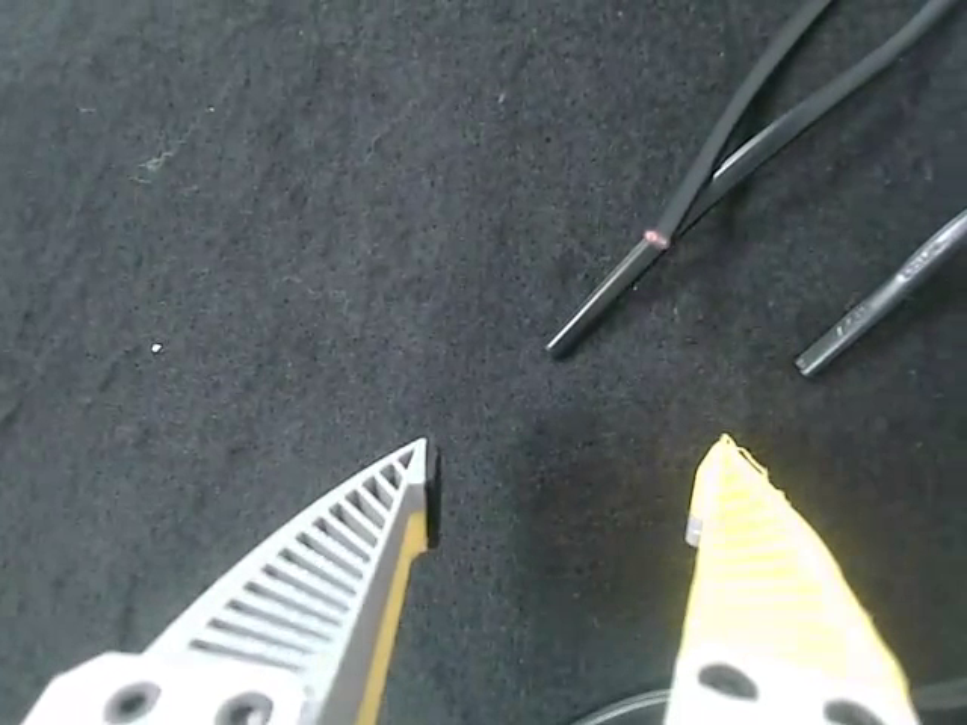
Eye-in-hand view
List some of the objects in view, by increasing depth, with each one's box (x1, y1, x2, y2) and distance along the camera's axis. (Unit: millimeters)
1. black cable: [796, 210, 967, 376], 132 mm
2. black cable: [678, 0, 959, 234], 144 mm
3. black cable: [547, 0, 834, 356], 147 mm

